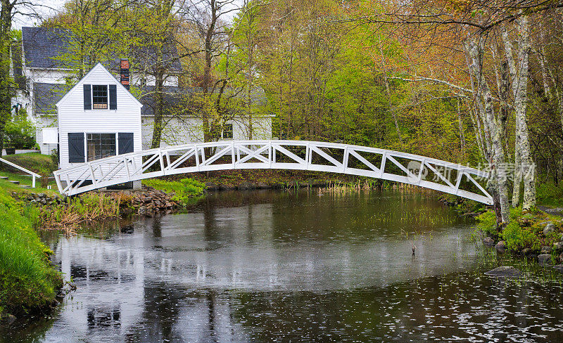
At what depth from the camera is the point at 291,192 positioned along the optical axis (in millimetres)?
36250

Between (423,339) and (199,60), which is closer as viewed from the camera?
(423,339)

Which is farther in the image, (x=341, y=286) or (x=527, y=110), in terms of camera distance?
(x=527, y=110)

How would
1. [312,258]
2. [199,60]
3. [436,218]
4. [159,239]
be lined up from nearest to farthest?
[312,258] < [159,239] < [436,218] < [199,60]

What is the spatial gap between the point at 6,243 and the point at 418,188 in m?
26.3

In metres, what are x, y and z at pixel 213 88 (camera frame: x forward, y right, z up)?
(39.41, -4.59, 5.59)

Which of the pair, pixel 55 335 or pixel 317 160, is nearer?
pixel 55 335

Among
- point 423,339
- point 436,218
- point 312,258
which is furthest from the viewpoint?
point 436,218

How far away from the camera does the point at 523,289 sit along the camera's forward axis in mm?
12445

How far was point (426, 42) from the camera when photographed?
19031 mm

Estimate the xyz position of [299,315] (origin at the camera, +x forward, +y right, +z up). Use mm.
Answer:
(10969, 338, -2720)

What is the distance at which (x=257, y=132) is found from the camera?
1662 inches

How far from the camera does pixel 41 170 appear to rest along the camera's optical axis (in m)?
29.8

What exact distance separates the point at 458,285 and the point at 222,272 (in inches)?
224

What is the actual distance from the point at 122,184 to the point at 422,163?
580 inches

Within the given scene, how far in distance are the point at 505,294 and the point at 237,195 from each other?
24419mm

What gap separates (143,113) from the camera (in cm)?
3984

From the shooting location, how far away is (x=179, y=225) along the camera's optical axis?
22.6 metres

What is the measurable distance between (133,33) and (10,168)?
11.0m

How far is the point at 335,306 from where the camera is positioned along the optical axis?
11.6m

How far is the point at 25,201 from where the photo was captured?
21.6m

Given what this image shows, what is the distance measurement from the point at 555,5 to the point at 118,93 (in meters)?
22.4

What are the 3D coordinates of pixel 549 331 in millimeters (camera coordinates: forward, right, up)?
(9781, 4492, -2685)
